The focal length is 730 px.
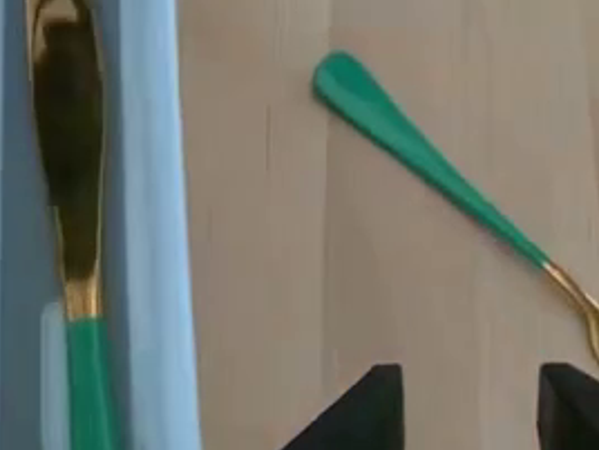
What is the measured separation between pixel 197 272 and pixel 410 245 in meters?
0.065

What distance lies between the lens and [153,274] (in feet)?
0.668

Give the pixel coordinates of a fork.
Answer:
(519, 251)

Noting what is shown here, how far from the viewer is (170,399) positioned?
0.511 ft

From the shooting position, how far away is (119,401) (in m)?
0.196

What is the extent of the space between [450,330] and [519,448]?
0.134 ft

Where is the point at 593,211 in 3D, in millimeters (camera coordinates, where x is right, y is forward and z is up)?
(99, 236, 5)

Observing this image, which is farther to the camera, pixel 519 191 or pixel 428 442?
pixel 519 191

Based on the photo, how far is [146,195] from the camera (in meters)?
0.213

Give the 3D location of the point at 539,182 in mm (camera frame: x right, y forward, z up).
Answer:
(81, 238, 15)

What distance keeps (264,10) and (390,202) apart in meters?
0.078

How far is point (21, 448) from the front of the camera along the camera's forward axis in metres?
0.190

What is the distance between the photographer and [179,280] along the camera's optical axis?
16.3cm

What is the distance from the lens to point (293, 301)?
21.6cm

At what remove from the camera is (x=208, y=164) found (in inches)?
9.03

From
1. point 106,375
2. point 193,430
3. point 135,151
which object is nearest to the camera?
point 193,430

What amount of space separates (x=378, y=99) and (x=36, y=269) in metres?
0.115

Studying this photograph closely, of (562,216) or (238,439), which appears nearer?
(238,439)
